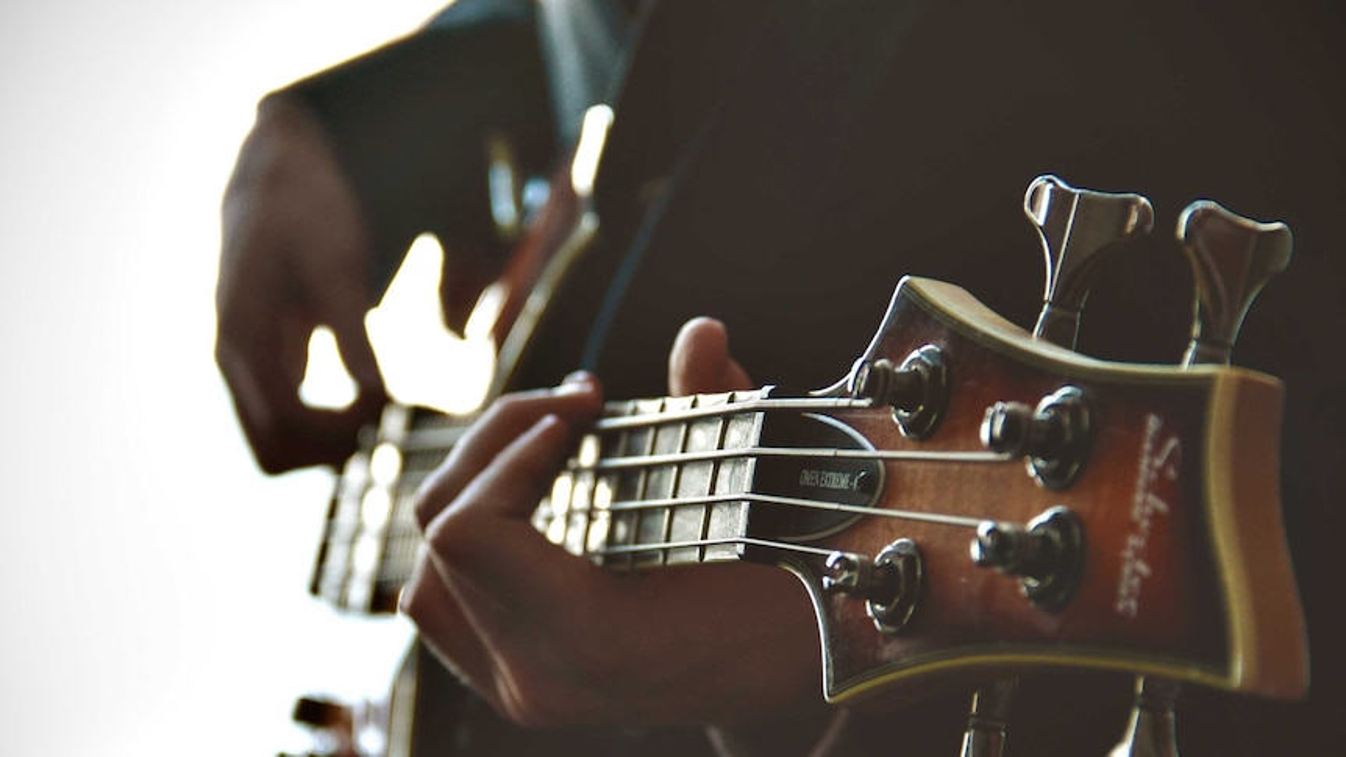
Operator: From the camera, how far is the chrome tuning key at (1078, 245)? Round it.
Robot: About 48 cm from the camera.
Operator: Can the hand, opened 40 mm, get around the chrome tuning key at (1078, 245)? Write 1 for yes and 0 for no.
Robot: 1
